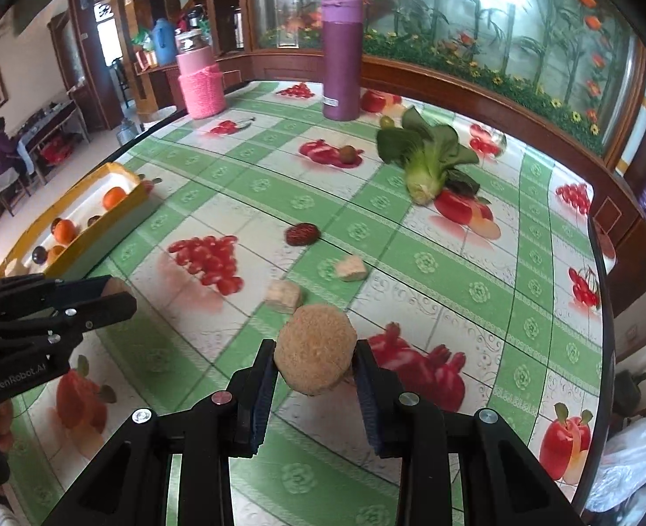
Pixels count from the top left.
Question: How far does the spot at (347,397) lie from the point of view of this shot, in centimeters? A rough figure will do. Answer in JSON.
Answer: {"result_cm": 16}

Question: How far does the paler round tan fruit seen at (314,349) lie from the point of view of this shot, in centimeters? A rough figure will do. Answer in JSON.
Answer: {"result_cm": 10}

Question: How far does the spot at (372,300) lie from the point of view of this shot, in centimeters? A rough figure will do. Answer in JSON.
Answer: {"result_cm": 21}

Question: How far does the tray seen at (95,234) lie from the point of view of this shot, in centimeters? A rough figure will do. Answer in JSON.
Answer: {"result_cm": 20}

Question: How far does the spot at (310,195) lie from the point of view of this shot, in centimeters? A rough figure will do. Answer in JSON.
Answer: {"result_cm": 28}

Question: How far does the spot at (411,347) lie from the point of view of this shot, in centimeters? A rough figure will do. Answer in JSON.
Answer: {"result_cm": 18}

